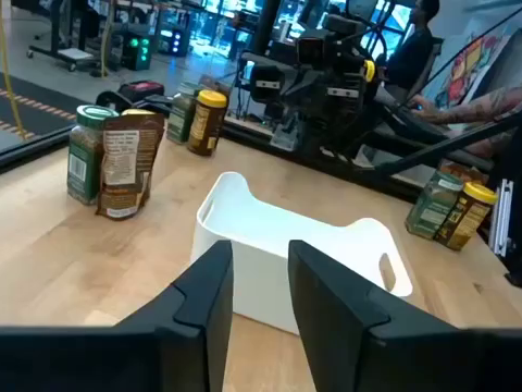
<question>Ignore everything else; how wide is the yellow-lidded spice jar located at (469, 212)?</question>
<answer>4.7 centimeters</answer>
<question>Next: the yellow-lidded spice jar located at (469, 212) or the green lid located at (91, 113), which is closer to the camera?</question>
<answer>the green lid</answer>
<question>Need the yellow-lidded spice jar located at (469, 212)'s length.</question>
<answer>10.8 centimeters</answer>
